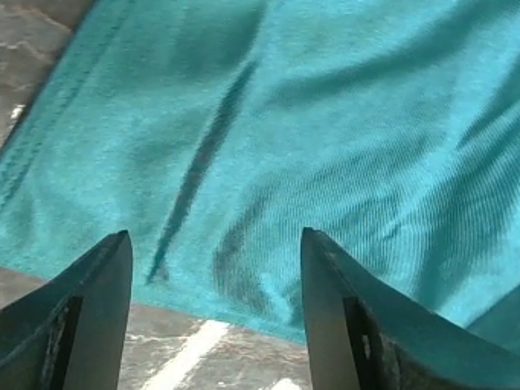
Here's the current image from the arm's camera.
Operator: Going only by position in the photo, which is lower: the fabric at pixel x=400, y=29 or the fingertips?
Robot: The fingertips
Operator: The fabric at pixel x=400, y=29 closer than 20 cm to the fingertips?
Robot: Yes
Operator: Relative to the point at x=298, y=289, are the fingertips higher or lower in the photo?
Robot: Higher
